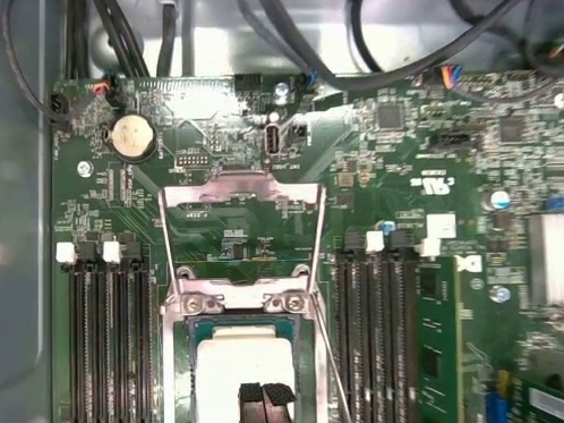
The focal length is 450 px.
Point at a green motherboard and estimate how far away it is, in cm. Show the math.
Pixel: (398, 197)
Edge pixels: (53, 277), (539, 273)
Size in pixels = √((539 − 53)² + (277 − 273)²) = 486 px
Actual size ≈ 22.7 cm
Depth = focal length × actual size / size in pixels = 450 × 22.7 / 486 = 21.0 cm
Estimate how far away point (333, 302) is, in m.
0.209
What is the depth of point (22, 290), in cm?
18.9
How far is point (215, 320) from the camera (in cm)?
20.5
